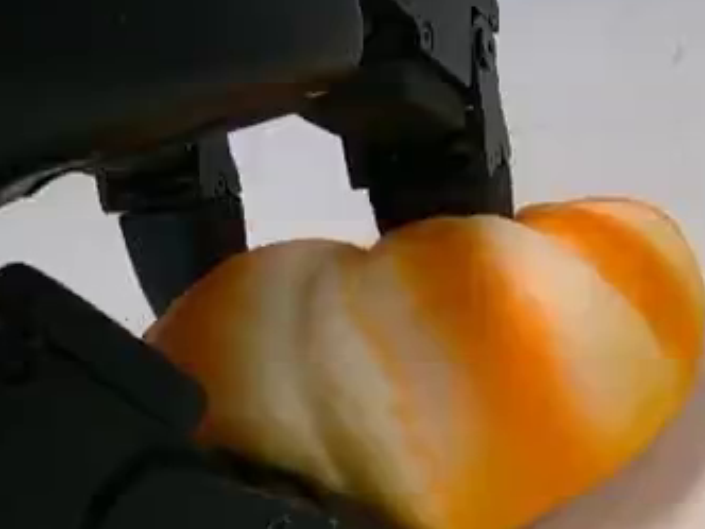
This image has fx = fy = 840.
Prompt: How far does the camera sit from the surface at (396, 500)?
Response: Its depth is about 120 millimeters.

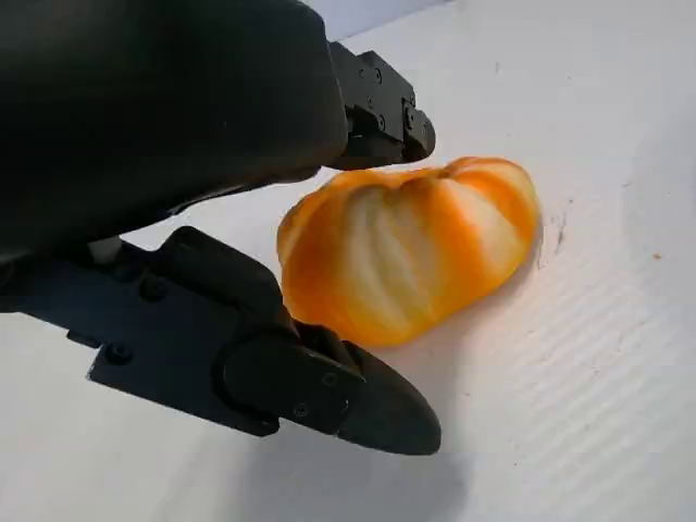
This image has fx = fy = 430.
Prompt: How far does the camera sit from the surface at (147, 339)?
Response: Its depth is about 78 millimeters.

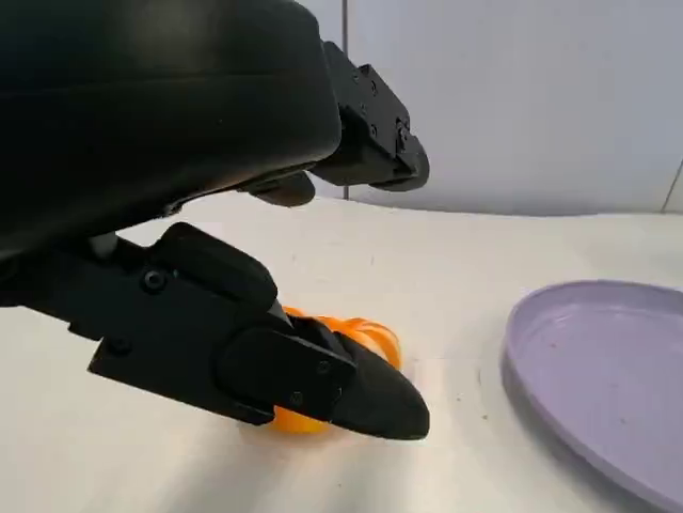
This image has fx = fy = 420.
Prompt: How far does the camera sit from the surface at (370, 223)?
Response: Its depth is about 524 millimeters.

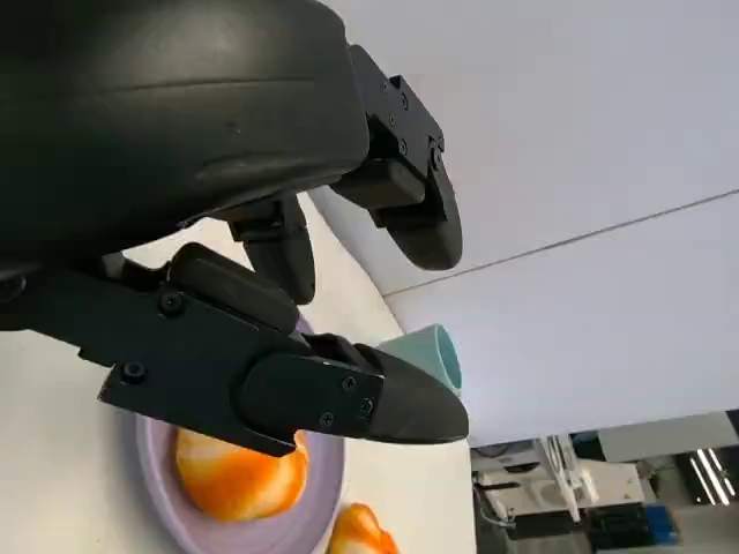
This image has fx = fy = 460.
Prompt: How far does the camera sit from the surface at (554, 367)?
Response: Its depth is about 722 millimeters.

